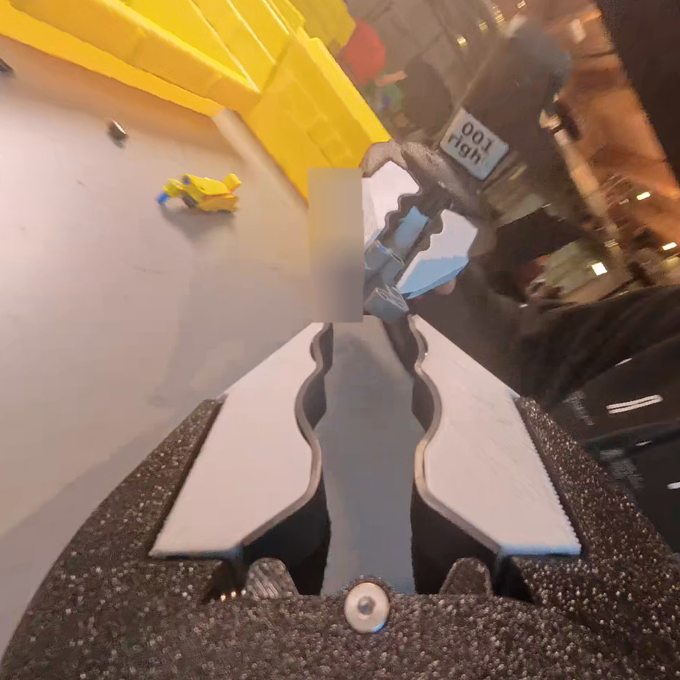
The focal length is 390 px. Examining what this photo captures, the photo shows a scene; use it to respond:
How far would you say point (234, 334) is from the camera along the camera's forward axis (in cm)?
23.5

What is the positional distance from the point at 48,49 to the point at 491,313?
15.80 inches

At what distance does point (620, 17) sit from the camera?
318.1 centimetres

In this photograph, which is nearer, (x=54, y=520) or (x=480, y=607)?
(x=480, y=607)

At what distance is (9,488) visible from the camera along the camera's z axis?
0.122 m

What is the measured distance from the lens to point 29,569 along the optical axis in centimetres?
11.3

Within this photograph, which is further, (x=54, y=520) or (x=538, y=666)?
(x=54, y=520)

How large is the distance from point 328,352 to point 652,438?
0.817ft

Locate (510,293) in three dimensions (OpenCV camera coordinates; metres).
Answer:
(1.436, -0.371, 3.120)

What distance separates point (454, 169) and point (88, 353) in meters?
0.241

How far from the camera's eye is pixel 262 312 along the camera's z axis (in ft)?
0.885

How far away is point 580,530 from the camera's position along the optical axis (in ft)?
0.198

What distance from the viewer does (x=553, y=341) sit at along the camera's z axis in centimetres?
39.5

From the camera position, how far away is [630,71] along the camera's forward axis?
3.384m

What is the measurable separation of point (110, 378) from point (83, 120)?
17.8cm

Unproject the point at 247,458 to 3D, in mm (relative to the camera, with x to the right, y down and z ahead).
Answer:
(-18, 25, 80)

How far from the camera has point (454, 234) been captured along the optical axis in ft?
0.692

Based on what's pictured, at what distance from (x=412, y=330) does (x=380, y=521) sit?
0.150 meters

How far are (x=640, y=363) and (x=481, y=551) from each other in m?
0.315

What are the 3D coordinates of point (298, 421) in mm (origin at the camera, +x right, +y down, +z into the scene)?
(-9, 19, 89)
